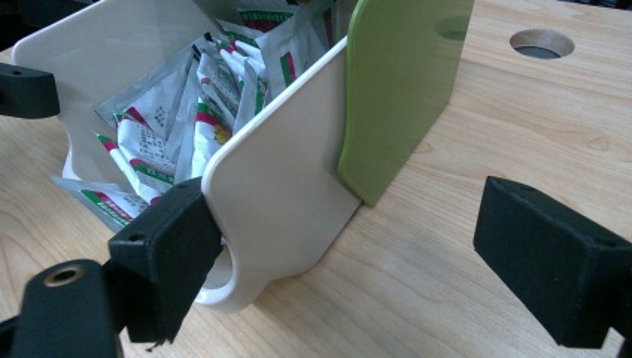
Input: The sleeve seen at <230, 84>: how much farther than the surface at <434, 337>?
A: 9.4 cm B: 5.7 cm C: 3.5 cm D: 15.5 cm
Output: C
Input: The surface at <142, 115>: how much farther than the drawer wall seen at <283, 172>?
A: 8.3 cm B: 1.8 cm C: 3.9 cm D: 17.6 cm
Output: A
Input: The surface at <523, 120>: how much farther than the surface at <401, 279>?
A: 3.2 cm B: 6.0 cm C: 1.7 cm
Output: B
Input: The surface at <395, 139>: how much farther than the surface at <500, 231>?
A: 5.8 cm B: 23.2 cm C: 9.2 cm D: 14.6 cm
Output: C
